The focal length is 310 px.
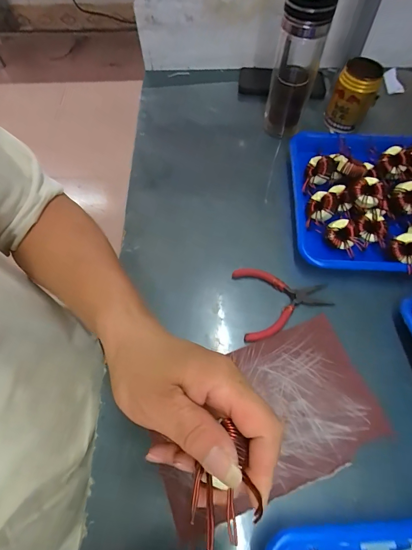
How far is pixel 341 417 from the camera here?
32.0cm

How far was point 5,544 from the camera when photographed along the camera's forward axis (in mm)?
252

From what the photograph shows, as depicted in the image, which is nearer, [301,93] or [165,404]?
[165,404]

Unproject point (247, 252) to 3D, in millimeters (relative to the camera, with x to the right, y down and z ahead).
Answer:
(57, -30, 422)

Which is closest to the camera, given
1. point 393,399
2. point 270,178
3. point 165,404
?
point 165,404

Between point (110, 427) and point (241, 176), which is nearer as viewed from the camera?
point (110, 427)

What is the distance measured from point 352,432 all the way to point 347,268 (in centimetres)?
18.1

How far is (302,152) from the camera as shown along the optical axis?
51.4 cm

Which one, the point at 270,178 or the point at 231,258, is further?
the point at 270,178

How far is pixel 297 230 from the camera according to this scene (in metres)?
0.414

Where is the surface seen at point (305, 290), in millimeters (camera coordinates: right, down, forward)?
(124, 20, 385)

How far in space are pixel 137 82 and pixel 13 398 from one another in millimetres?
2508

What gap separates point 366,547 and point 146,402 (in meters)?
0.235

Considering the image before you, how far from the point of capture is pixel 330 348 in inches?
14.10

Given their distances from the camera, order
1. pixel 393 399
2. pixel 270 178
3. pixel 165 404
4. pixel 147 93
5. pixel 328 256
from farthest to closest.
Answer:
pixel 147 93, pixel 270 178, pixel 328 256, pixel 393 399, pixel 165 404

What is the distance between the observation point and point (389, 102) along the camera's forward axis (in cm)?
62.0

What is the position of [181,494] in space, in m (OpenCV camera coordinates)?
(-0.023, 0.206, 0.291)

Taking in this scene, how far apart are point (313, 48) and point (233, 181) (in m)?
0.214

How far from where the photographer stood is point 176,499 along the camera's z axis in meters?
0.291

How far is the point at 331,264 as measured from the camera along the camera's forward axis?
0.380m

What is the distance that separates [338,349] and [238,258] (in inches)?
6.56

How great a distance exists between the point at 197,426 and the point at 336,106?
1.825 ft

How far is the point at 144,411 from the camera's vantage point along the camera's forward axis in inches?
7.46
